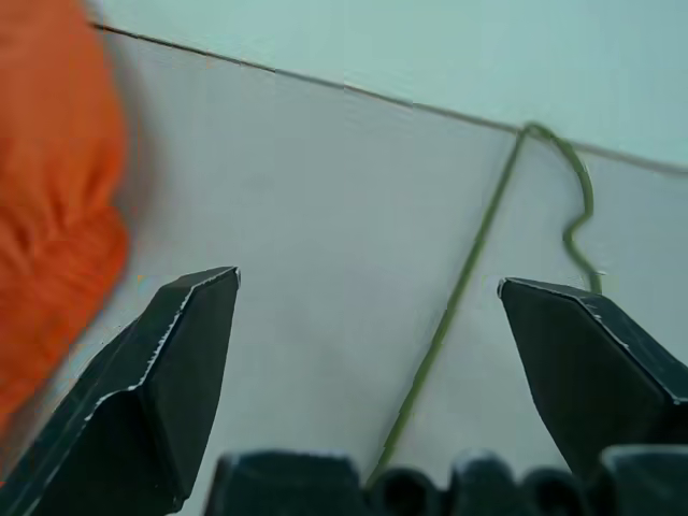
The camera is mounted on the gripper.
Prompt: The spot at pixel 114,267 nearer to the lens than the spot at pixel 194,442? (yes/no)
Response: no

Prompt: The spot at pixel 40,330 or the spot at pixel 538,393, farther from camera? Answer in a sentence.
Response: The farther one is the spot at pixel 40,330.

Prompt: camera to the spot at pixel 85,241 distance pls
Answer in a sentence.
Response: The spot at pixel 85,241 sits about 19.4 cm away.

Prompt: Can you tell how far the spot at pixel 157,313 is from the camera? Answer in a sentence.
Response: That's 6.9 cm.

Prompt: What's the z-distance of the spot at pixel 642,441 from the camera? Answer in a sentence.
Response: It's about 6.1 cm away.

